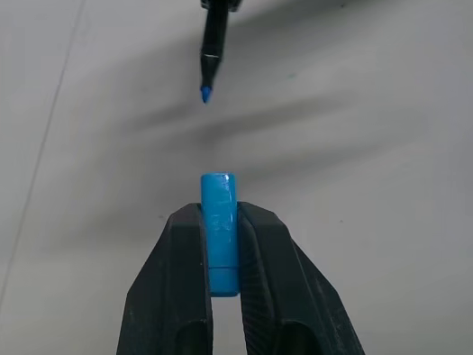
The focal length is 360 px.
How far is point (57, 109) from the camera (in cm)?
30.8
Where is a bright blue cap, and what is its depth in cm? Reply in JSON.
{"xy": [217, 185], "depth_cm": 9.7}
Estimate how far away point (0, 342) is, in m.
0.206
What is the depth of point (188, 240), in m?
0.076
